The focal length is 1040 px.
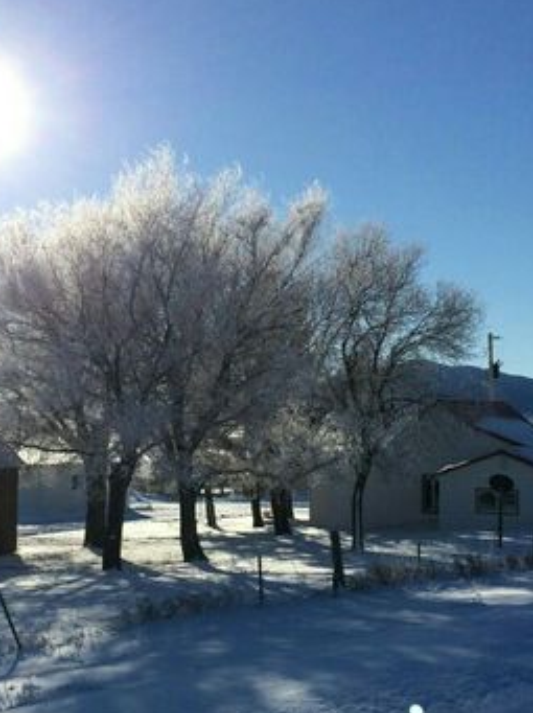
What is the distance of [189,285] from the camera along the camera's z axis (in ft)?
83.4

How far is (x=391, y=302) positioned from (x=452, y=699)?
2644 cm

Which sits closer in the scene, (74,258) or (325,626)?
(325,626)

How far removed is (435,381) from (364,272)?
5051 mm

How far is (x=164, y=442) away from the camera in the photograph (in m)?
25.8

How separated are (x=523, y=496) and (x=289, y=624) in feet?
87.2

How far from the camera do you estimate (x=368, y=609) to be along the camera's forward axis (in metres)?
14.6

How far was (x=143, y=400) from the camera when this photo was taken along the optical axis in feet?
82.6

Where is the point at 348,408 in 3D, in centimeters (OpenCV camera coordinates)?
(260, 169, 3343)

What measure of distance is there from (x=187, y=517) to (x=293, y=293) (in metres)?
6.89

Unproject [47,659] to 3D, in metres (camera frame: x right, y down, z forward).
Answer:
(-2.64, 3.65, 12.17)

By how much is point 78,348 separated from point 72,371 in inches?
25.4

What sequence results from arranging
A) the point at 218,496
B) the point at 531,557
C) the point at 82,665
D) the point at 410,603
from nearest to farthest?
the point at 82,665, the point at 410,603, the point at 531,557, the point at 218,496

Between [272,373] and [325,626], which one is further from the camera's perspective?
[272,373]

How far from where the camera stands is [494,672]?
949 cm

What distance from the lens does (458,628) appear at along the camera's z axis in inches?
486

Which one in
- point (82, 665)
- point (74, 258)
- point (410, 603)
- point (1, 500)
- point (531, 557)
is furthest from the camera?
point (1, 500)

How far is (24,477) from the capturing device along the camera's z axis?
3092 centimetres

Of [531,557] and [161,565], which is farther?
[161,565]

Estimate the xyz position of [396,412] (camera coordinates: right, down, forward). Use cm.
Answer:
(429, 189, 3476)

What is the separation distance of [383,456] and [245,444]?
10210mm

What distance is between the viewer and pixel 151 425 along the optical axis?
2449 centimetres

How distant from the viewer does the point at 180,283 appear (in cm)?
2552
